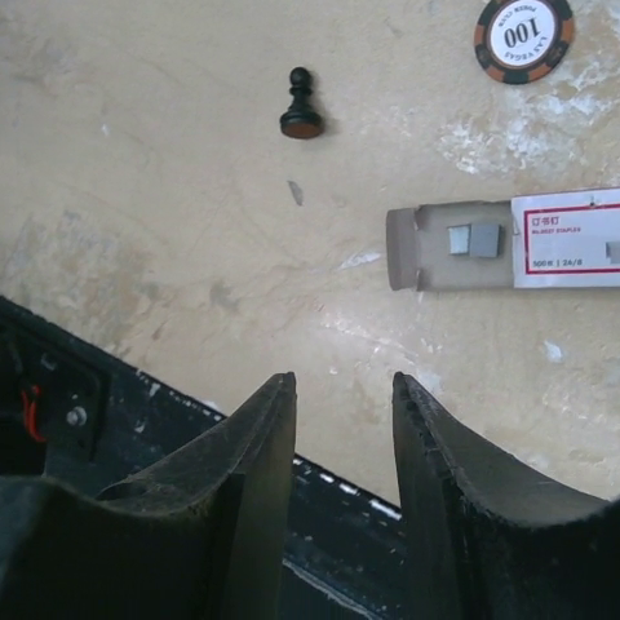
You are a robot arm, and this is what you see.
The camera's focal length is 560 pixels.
what's the side-to-side gap from the fingers to the black pawn seen at x=302, y=123
1.8 cm left
Does the chip seen at x=523, y=35 lie on the left-hand or right-hand side of the gripper?
Right
Estimate how much forward motion is left before the fingertips draw level with the chip seen at x=523, y=35.
16.0 cm
The black pawn seen at x=302, y=123 — depth?
26.7 cm
